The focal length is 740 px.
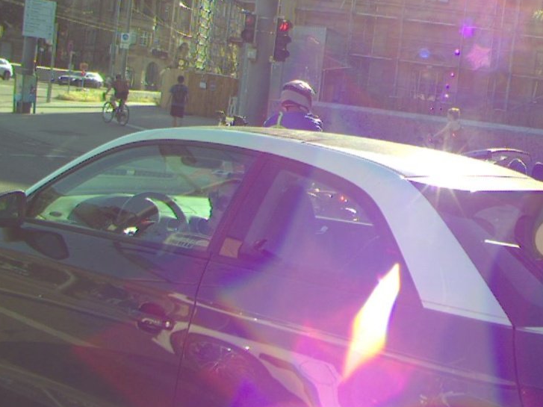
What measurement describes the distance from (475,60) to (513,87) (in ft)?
8.28

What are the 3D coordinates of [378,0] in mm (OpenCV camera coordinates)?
(5515, -10189, 37550)

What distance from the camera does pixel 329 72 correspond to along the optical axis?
98.4 ft

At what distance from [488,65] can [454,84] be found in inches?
81.8

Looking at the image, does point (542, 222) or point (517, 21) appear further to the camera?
point (517, 21)

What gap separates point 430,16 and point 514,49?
182 inches

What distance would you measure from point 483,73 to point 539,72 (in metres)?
7.02

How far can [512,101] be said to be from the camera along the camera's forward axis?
120 feet

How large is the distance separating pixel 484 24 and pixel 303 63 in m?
11.6

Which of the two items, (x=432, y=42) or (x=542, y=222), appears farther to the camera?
(x=432, y=42)

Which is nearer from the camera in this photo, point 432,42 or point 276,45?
point 276,45

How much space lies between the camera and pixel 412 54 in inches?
1449

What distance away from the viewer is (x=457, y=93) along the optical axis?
36359 millimetres

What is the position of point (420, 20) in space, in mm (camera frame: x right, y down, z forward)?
(7346, -8733, 35464)

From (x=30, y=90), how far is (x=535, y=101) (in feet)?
77.5

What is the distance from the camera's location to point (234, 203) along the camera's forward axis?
4.23 meters

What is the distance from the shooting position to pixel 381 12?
3696cm

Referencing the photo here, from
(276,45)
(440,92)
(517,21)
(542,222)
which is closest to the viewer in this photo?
(542,222)

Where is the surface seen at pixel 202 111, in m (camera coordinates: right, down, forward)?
(-3.12, -4.28, 36.56)

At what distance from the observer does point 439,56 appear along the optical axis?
36724 mm

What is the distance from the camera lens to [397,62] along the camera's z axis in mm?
36078

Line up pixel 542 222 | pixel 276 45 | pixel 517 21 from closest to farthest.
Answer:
pixel 542 222 < pixel 276 45 < pixel 517 21

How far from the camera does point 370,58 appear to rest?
3641 centimetres
